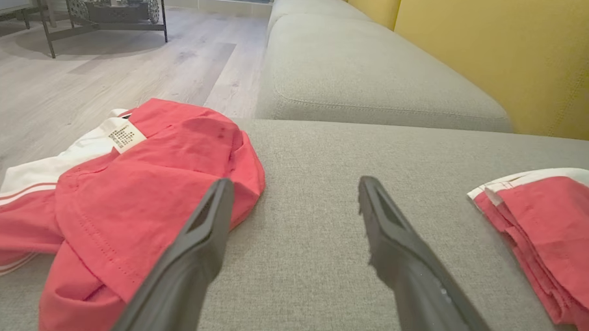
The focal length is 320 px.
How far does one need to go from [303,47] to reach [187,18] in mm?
2270

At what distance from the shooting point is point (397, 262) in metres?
0.08

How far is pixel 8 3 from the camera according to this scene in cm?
179.9

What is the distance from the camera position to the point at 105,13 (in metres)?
2.19

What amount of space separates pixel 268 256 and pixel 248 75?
1.52m

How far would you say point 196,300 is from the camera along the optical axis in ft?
0.26

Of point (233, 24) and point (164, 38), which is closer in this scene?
point (164, 38)

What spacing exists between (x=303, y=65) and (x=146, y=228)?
1.986 ft

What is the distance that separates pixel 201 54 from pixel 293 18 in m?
0.81

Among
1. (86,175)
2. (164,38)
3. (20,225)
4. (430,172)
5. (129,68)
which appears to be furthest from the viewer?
(164,38)

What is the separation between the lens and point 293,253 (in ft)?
0.84

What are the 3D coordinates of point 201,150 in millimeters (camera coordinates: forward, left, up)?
(295, 87, 14)

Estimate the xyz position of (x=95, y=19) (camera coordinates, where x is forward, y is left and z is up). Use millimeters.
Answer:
(2173, 1436, 1052)

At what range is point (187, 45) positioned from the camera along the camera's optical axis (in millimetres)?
2009

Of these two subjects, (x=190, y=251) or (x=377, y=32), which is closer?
(x=190, y=251)

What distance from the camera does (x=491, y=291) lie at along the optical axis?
24.1 cm

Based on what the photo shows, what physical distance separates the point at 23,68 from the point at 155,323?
196.5 centimetres

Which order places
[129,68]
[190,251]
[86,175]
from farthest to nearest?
1. [129,68]
2. [86,175]
3. [190,251]

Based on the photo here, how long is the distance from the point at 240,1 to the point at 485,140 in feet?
10.76

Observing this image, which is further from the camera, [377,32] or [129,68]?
[129,68]

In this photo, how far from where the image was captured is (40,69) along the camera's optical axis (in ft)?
4.81

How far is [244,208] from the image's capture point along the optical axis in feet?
0.87

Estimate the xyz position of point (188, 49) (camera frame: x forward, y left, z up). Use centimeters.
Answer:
(193.4, 66.7, 72.8)
